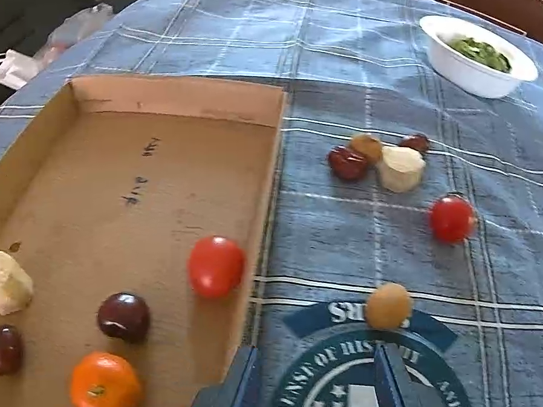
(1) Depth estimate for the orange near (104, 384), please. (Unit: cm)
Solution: 14.5
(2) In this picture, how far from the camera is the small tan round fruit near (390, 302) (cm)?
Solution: 20.4
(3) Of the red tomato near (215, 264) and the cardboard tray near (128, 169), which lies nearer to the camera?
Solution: red tomato
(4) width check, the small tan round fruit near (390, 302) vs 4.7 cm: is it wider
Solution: No.
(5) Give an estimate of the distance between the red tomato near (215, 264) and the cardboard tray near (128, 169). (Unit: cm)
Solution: 12.6
